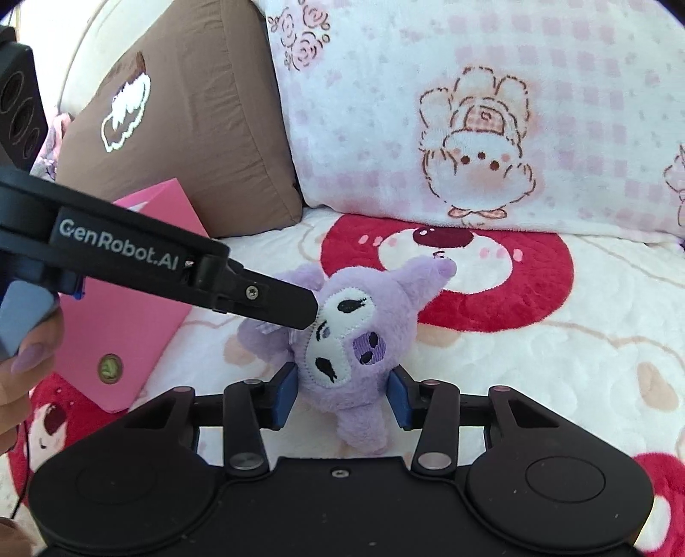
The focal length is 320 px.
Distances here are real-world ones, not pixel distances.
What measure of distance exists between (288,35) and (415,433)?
33.3 centimetres

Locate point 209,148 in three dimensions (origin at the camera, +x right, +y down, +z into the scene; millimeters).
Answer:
(-139, -159, 296)

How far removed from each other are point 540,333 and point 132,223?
8.30 inches

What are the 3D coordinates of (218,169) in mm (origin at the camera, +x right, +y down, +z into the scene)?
(-131, -138, 309)

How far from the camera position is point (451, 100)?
0.207 m

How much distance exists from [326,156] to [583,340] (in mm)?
264

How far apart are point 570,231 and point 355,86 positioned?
225mm

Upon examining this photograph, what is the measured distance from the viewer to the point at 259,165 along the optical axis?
12.42 inches

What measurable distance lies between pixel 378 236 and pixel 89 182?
0.471 metres

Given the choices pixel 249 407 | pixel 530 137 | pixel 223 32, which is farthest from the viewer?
pixel 223 32

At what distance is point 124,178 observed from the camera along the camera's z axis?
342mm

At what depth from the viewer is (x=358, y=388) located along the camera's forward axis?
0.418 feet

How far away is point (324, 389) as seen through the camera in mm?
130

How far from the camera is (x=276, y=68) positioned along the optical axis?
26.6 centimetres

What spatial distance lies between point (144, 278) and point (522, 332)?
19.9 centimetres

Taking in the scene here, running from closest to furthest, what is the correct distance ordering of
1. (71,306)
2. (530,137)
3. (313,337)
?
(313,337)
(71,306)
(530,137)

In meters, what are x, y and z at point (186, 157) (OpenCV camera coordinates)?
(-0.170, -0.155, 0.303)

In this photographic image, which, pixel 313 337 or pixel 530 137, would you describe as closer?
pixel 313 337

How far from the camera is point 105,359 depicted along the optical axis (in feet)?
0.665

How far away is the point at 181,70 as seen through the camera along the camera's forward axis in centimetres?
25.4

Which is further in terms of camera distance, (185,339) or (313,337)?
(185,339)

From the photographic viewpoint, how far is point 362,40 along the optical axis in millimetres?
202

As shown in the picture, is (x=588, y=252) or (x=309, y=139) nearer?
(x=588, y=252)
